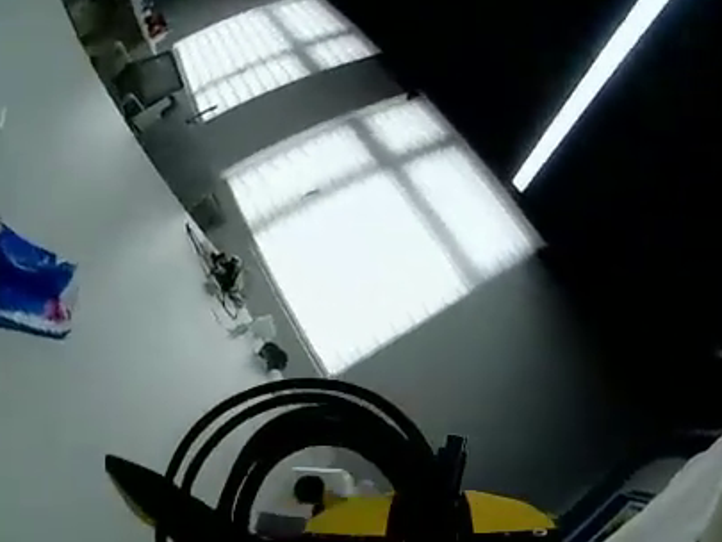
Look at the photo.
Depth to the surface at (505, 453), please. Report lengths in meters. Answer in a sentence.
In camera coordinates, the surface at (505, 453) has a depth of 2.07 metres.
What's the distance to the surface at (512, 330) from the camera position (meters)? Answer in a sentence.
The surface at (512, 330) is at a depth of 2.38 metres.
For this image, determine the depth of the surface at (366, 47). Report lengths in meters. Answer in a sentence.
The depth of the surface at (366, 47) is 3.38 metres.
From where this photo was taken, how far away is the surface at (676, 453) (meters)? Answer in a sentence.
The camera's distance to the surface at (676, 453) comes out to 1.69 metres.
Would you say the surface at (353, 116) lies more than 2 metres from where the camera is?
Yes.
Distance of the surface at (229, 385) from the lens (meters)? Answer in a sentence.
The surface at (229, 385) appears at a camera distance of 0.82 metres.
Camera-to-surface at (307, 309) range (meters)? Answer in a sentence.
The camera sees the surface at (307, 309) at a depth of 2.39 metres.
